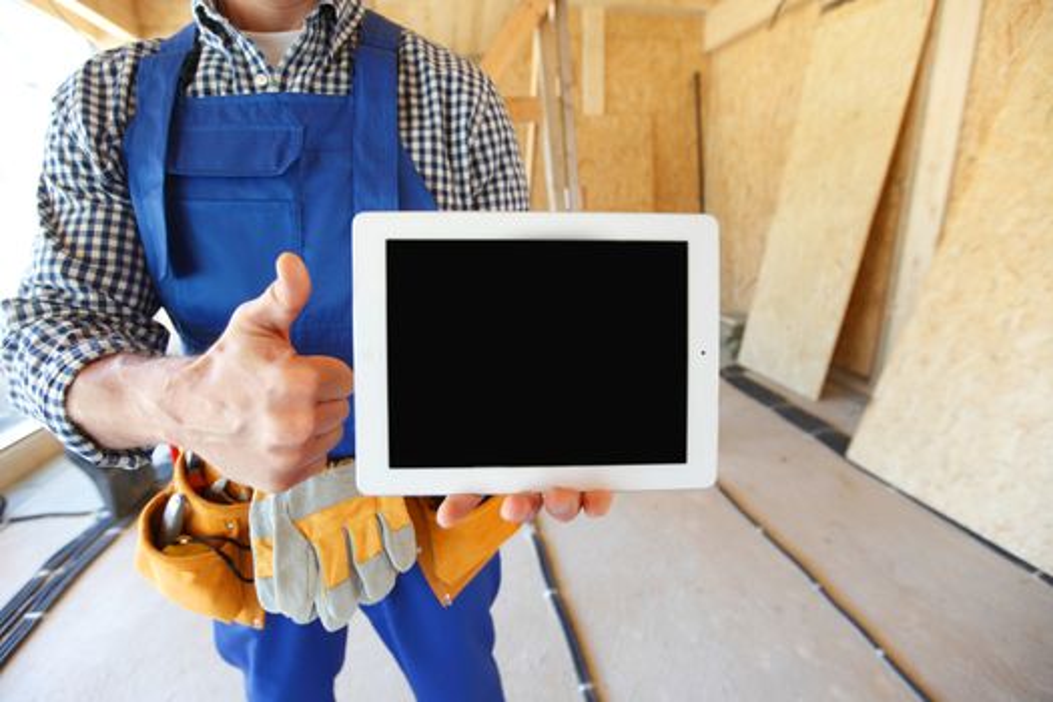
**Question:** How wide should I open the fingers to get around the tablet?
**Answer:** About 26 cm

**Question:** Tell me the width of the white tablet bezel in the real world.
**Answer:** About 25 cm

**Question:** Now find how far the tablet at pixel (x=534, y=354) is from the white tablet bezel at pixel (x=526, y=229).
**Answer:** About 9 cm

